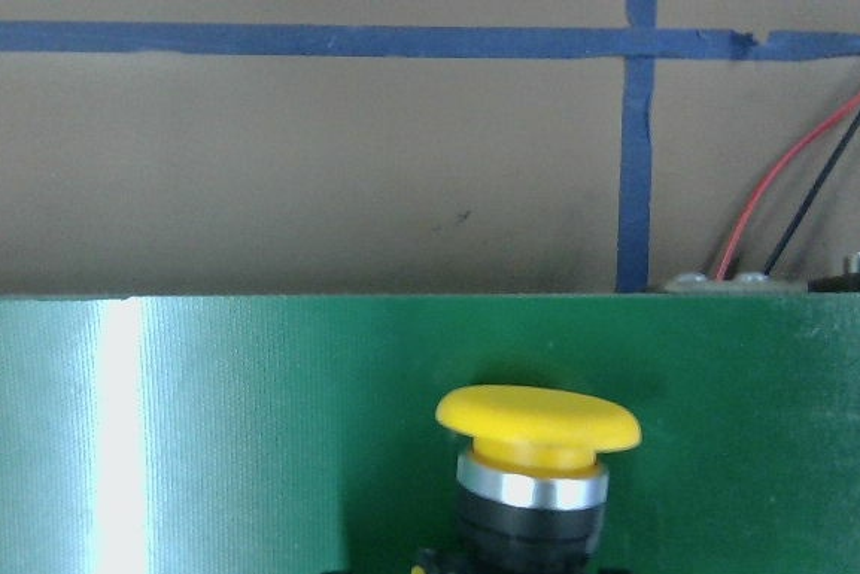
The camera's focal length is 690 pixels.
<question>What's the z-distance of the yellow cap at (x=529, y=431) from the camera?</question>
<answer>It's 136 millimeters away.</answer>
